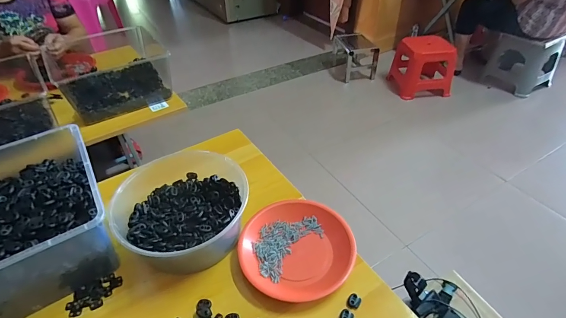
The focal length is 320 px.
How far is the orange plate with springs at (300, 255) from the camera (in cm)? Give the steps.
Endpoints: (236, 252), (357, 252)
Physical size ≈ 20.7 cm
Size in the image = 357 - 236 = 121 px
Depth = focal length * physical size / size in the image = 320 * 20.7 / 121 = 54.7 cm
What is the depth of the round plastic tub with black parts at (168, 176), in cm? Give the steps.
Endpoints: (108, 208), (245, 207)
Physical size ≈ 24.7 cm
Size in the image = sqrt((245 - 108)^2 + (208 - 207)^2) = 137 px
Depth = focal length * physical size / size in the image = 320 * 24.7 / 137 = 57.7 cm
